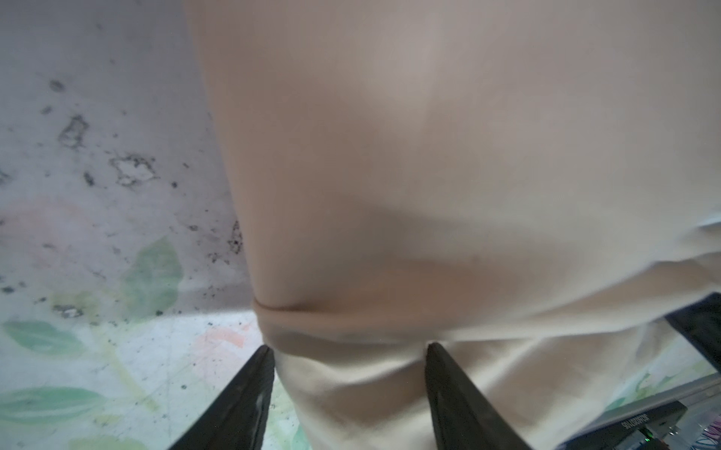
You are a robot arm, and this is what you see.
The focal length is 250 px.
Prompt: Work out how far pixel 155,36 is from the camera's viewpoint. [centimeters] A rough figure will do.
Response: 7

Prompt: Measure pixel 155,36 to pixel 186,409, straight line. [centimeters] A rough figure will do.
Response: 14

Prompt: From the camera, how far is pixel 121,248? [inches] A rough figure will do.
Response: 3

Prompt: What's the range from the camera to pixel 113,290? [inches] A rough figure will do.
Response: 4

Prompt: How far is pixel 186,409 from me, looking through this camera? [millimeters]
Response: 120

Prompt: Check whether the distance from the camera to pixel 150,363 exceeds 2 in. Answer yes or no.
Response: yes

